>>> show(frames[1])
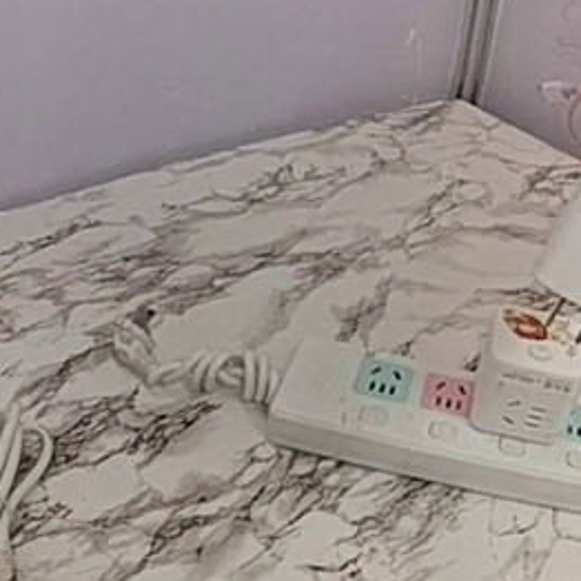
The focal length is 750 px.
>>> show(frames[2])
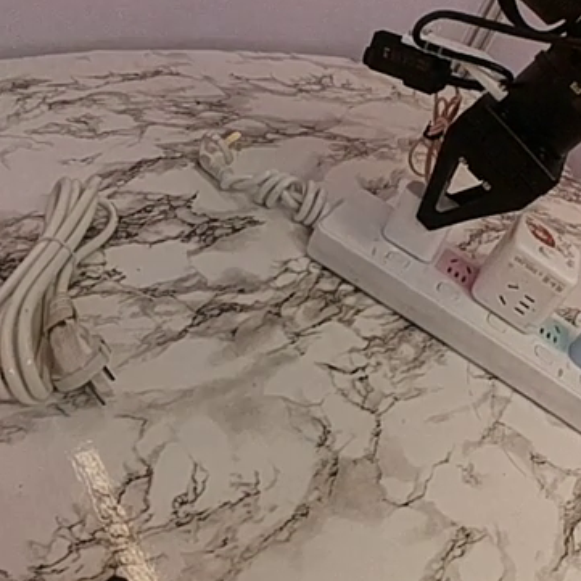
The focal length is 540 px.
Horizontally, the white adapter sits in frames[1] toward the right.
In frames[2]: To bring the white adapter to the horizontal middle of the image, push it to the left.
